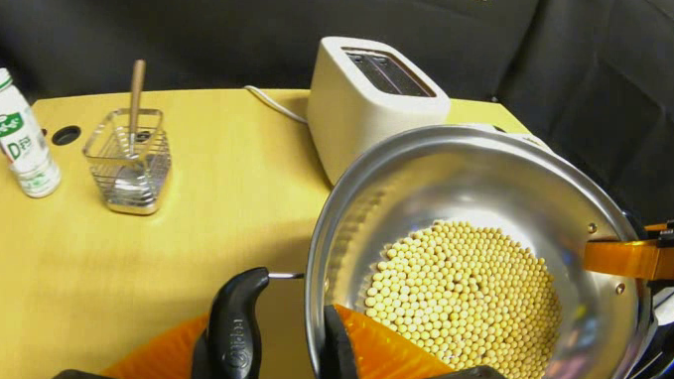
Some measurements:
Operator: Estimate the true distance between pixel (76, 217) and pixel (389, 270). Use millimetres. Format: JSON
Robot: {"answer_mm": 372}
Operator: Estimate the camera's range to the small bottle located at (19, 134). Use millimetres. Format: JSON
Robot: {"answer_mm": 228}
Operator: Distance of pixel (212, 194) from the lens, in millimetres? Format: JSON
Robot: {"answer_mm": 403}
Operator: Between pixel (374, 76) and pixel (389, 270), which is further from where the shot was taken? Format: JSON
Robot: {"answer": "pixel (374, 76)"}
Operator: Which is farther from the spot the photo was taken from, pixel (317, 119) or the steel pot located at (484, 251)? Format: JSON
Robot: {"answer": "pixel (317, 119)"}
Operator: Give an estimate of the distance between the steel pot located at (484, 251) and pixel (218, 241). Use millimetres. Format: JSON
Robot: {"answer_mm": 286}
Operator: Tell me the distance between the camera and pixel (76, 217). Use millimetres. Format: JSON
Robot: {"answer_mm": 307}
Operator: I want to know how far pixel (45, 121) is from the camera. Use millimetres. Format: JSON
Robot: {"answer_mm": 402}
